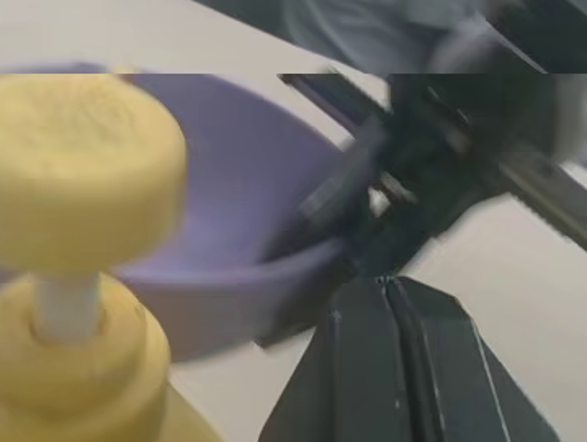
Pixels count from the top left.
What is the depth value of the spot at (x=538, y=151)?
Approximately 6.9 inches.
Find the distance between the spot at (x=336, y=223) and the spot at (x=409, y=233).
Approximately 0.8 inches.
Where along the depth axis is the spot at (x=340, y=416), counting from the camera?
Approximately 2.4 inches.
